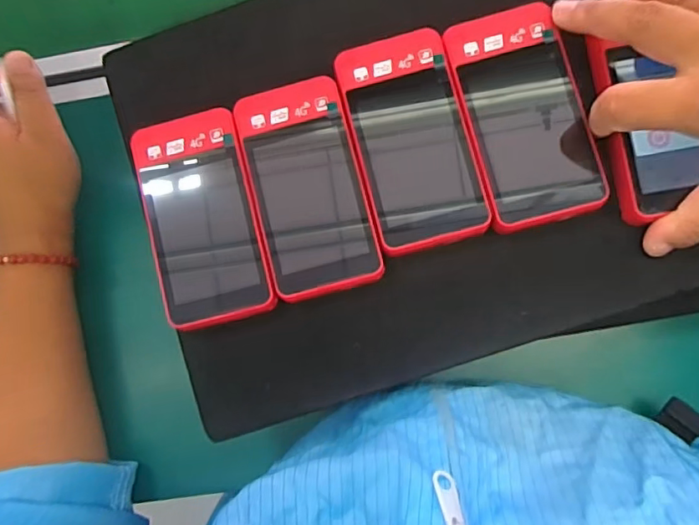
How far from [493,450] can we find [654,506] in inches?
2.64

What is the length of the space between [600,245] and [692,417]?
12.4cm

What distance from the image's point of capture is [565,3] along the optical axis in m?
0.290

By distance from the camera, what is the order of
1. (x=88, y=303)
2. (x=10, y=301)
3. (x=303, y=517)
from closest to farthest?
(x=303, y=517)
(x=10, y=301)
(x=88, y=303)

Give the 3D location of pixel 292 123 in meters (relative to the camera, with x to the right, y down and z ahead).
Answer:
(-0.033, -0.079, 0.302)

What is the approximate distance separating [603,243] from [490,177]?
2.93 inches

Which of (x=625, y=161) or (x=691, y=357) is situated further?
(x=691, y=357)

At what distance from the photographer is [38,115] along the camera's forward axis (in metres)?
0.342

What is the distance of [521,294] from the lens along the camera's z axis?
29.7 centimetres

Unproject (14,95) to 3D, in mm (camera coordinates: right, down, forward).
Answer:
(-214, -107, 334)

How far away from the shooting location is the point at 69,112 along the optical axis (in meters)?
0.357

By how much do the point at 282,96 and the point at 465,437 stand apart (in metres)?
0.207

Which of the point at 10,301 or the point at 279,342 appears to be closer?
the point at 279,342

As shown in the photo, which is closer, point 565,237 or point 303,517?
point 303,517

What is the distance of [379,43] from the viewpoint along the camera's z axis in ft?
0.993

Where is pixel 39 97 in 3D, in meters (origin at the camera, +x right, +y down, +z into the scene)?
(-0.203, -0.107, 0.342)

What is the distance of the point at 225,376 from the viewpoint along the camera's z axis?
0.300m

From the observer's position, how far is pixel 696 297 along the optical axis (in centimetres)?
30.2

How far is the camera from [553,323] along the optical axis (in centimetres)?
29.6

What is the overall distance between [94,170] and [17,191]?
0.054m

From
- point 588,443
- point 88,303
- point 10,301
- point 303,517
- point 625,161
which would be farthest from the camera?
point 88,303

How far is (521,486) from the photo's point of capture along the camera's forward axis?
0.236 metres

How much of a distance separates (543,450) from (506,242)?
0.363 ft
